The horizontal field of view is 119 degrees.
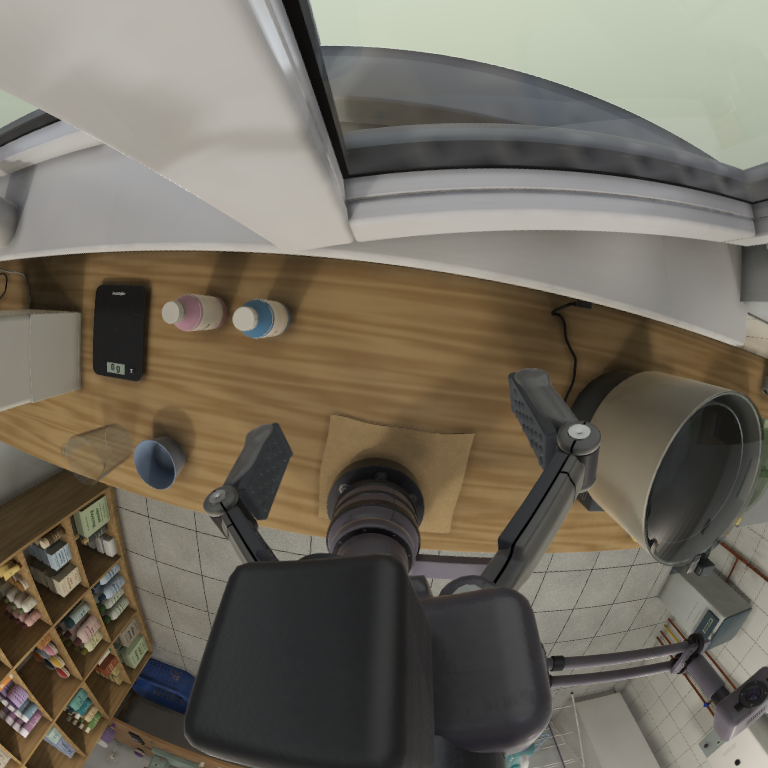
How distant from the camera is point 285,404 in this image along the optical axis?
746mm

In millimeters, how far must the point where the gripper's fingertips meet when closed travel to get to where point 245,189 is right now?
122

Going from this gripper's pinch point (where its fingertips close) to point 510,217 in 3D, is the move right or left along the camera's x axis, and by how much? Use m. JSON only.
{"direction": "right", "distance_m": 0.091}

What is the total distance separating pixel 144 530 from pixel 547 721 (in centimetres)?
241.9

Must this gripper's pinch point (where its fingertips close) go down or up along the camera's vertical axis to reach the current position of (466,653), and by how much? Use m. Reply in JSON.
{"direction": "down", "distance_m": 0.024}

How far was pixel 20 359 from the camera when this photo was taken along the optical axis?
52.3 cm

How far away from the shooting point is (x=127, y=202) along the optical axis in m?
0.327

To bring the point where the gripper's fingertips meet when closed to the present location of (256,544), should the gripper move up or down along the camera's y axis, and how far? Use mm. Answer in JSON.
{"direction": "down", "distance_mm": 27}

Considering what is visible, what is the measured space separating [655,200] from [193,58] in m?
0.339

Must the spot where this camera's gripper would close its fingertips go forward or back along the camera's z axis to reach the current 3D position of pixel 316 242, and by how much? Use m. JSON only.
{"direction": "forward", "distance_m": 0.148}

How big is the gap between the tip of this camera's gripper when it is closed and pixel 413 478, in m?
0.638

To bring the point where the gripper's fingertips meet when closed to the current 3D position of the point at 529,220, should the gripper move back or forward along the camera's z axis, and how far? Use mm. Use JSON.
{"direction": "forward", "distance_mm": 128}

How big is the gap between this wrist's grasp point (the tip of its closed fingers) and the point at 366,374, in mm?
606

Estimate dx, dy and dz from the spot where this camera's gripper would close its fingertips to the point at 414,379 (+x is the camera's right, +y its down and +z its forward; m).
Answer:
(0.057, -0.022, 0.605)

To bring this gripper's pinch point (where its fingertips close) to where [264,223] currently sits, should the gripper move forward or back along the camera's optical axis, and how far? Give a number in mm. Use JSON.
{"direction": "forward", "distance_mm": 74}

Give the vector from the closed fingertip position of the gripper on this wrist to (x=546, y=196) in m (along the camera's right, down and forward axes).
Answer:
(0.118, -0.152, 0.105)

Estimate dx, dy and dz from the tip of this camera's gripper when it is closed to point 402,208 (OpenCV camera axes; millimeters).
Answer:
(10, -135, 109)

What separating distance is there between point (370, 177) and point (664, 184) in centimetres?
25.7

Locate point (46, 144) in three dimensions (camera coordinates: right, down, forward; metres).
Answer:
(-0.439, -0.311, 0.264)

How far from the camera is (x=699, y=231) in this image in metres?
0.250
